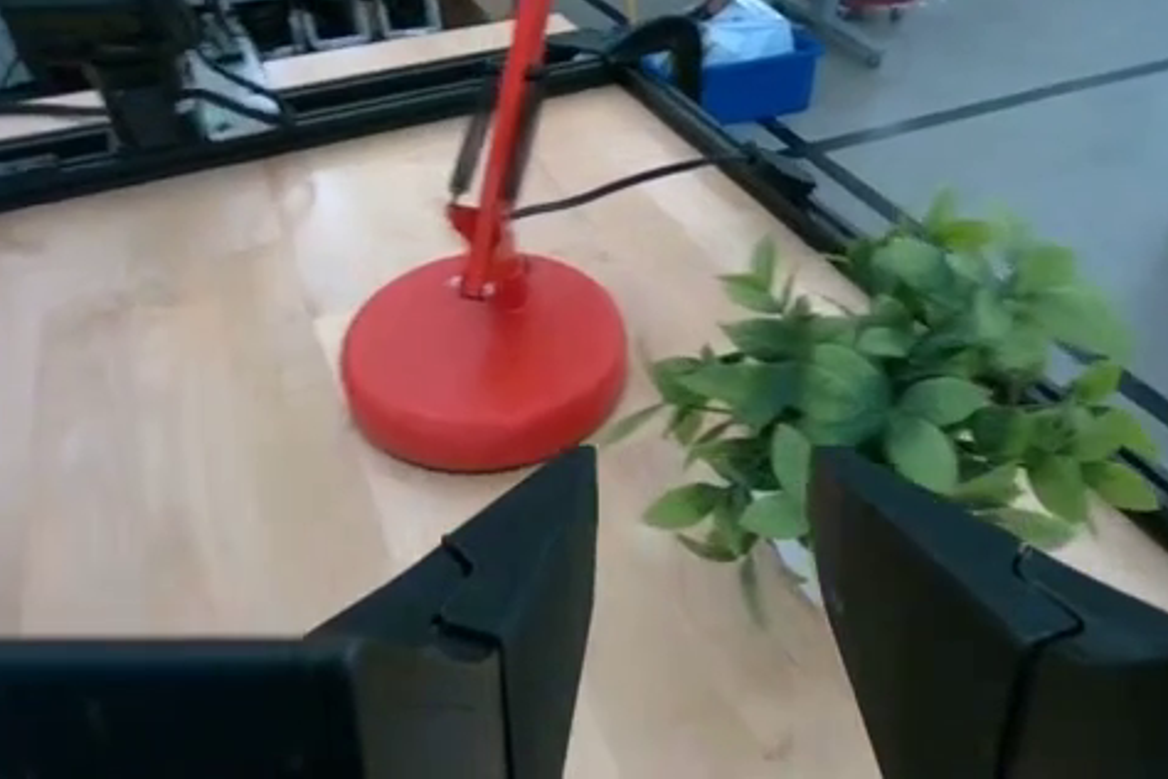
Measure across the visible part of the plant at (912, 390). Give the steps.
True size ≈ 14.0 cm
Opposite edges: (687, 445), (1125, 340)
Size in the image = √((1125 − 687)² + (445 − 340)²) = 450 px
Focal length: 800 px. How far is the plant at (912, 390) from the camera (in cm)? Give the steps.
Depth = focal length × true size / size in the image = 800 × 14.0 / 450 = 24.9 cm
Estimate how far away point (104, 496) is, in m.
0.358
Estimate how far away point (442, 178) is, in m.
0.567
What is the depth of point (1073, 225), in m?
2.011
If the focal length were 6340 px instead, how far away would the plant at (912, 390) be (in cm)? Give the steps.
Depth = focal length × true size / size in the image = 6340 × 14.0 / 450 = 197.2 cm
